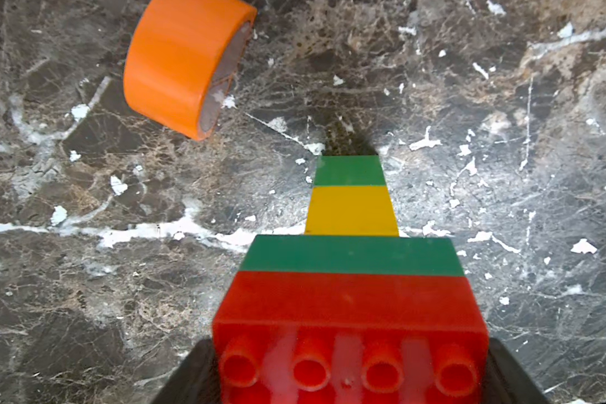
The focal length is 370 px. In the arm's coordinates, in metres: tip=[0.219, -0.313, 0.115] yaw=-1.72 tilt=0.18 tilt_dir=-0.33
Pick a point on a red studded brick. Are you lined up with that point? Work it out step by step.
Red studded brick: at (350, 306)
Where the gripper would land: (345, 361)
Offset right in the image: about 0.002 m
Offset up in the image: about 0.016 m
Image right, in the arm's axes = (cos(yaw), sin(yaw)) = (cos(-1.72), sin(-1.72)) = (-0.149, -0.989)
Image up, in the arm's axes = (-sin(yaw), cos(yaw)) = (0.989, -0.149)
Move = offset right * image right + offset up * image up = 0.002 * (-0.149, -0.989) + 0.016 * (0.989, -0.149) = (0.016, -0.004) m
New position = tip + move = (0.219, -0.313) + (0.016, -0.004) = (0.235, -0.317) m
Length of the move = sqrt(0.016^2 + (-0.004)^2) = 0.016 m
Lined up (within 0.02 m)? 0.016 < 0.02, so yes
